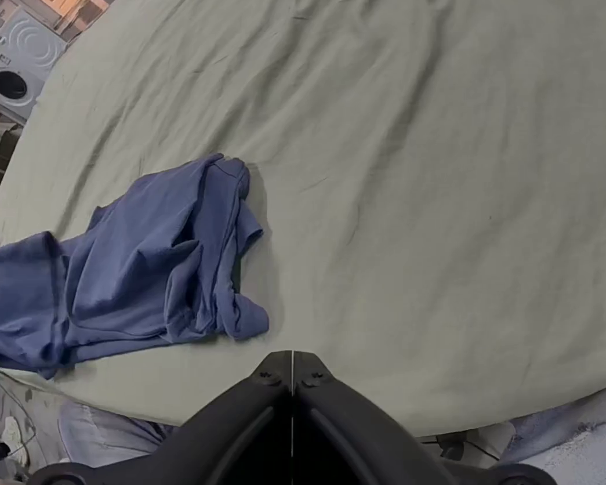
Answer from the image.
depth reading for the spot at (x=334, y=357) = 19.0 centimeters.
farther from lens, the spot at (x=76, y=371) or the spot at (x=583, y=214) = The spot at (x=76, y=371).
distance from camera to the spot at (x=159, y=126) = 35.0 centimeters.
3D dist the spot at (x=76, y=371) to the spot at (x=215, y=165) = 28.2 centimeters.
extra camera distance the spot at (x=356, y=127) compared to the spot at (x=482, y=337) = 7.3 centimeters.
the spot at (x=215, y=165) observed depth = 26.0 centimeters.
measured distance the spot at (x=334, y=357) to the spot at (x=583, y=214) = 17.4 centimeters.
